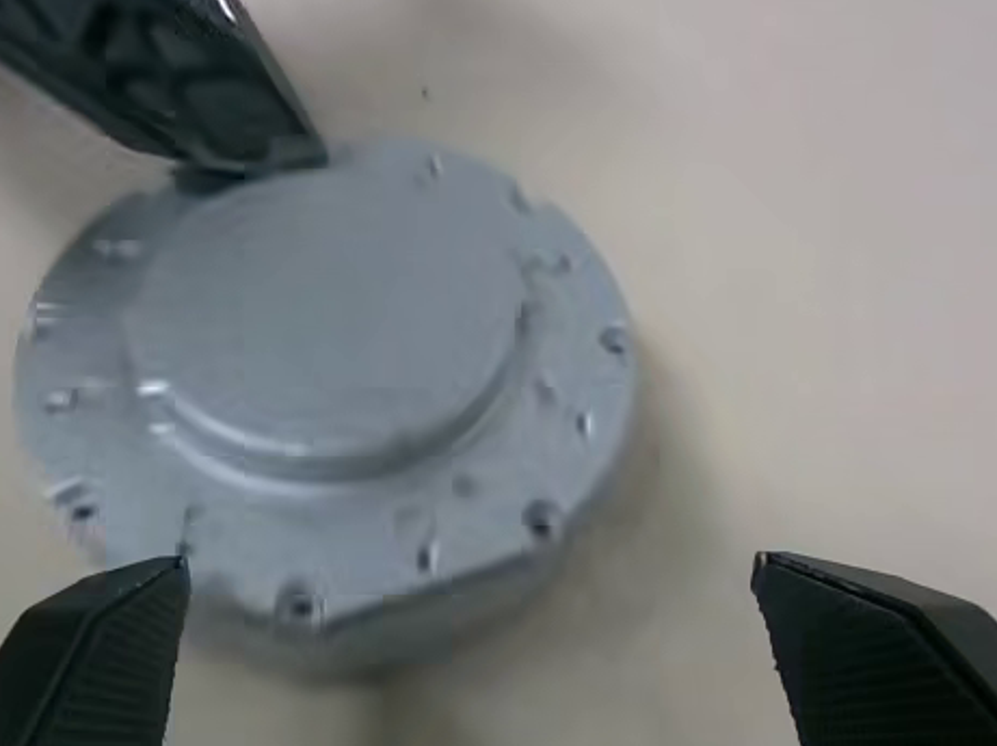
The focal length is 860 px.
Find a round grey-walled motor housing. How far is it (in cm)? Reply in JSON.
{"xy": [342, 381], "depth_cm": 12.2}
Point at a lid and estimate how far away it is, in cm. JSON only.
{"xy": [158, 57], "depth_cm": 12.6}
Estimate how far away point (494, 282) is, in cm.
13.2
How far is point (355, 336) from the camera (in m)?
0.126
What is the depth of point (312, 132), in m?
0.143
